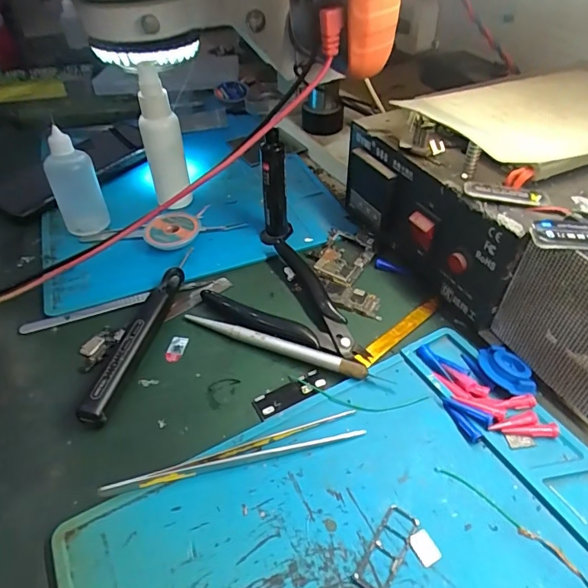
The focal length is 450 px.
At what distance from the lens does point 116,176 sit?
0.444 metres

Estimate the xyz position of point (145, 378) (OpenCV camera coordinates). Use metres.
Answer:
(-0.091, 0.052, 0.278)

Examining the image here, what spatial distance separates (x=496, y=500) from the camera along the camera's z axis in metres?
0.217

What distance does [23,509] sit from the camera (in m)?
0.222

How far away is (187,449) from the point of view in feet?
0.790

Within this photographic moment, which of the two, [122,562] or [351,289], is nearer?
[122,562]

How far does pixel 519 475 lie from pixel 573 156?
0.174 metres

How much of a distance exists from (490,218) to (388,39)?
11.7 centimetres

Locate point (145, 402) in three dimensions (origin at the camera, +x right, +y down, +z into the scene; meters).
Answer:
(-0.086, 0.063, 0.264)

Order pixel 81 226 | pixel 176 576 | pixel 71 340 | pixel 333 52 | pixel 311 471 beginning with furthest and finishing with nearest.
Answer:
1. pixel 81 226
2. pixel 71 340
3. pixel 333 52
4. pixel 311 471
5. pixel 176 576

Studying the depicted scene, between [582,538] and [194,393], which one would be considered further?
[194,393]

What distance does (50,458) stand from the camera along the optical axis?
241 mm

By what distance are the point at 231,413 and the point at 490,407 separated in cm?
14.3

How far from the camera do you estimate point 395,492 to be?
222 mm

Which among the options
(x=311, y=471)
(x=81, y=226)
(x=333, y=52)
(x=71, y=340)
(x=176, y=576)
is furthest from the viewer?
(x=81, y=226)

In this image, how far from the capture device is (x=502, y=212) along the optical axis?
9.59 inches

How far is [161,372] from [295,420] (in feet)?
0.299

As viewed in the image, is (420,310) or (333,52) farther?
(420,310)

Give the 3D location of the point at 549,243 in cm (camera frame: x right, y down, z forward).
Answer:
(12.2, -2.4, 21.7)

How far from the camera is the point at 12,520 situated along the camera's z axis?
0.719ft

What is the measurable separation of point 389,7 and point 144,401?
0.843 ft

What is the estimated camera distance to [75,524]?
213mm

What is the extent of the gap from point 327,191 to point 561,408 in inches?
10.07
